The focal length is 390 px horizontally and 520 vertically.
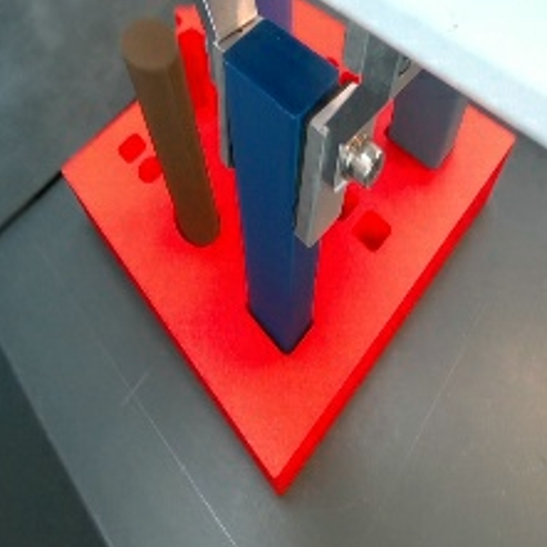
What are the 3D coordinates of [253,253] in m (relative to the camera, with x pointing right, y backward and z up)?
(-0.010, -0.192, 0.007)

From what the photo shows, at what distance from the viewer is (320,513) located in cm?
22.8

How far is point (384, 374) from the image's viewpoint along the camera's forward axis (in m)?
0.26

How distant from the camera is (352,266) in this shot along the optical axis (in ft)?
0.77

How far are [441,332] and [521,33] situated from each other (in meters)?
0.23

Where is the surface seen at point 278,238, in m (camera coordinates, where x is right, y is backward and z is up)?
(0.002, -0.167, 0.011)

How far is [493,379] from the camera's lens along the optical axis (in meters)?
0.25

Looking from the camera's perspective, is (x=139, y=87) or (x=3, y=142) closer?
(x=139, y=87)

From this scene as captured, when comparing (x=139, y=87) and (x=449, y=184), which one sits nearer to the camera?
(x=139, y=87)

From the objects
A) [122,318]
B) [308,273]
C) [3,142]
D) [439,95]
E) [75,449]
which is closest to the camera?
[308,273]

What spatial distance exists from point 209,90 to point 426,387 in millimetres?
214

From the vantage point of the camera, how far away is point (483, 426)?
0.24 metres

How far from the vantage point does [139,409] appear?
0.846 feet

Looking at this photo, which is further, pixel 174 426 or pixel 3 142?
pixel 3 142

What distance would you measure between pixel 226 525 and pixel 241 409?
2.49 inches

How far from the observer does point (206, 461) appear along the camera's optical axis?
24.3 centimetres

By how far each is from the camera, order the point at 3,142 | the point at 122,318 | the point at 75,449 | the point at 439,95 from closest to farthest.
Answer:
1. the point at 439,95
2. the point at 75,449
3. the point at 122,318
4. the point at 3,142

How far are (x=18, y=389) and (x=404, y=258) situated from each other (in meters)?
0.27

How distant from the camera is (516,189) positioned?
1.013 ft

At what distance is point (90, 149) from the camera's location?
0.939ft

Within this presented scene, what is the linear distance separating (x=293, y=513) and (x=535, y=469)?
0.461ft

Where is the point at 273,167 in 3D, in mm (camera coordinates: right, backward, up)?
(0, -142, 29)

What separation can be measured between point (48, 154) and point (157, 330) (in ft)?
0.57
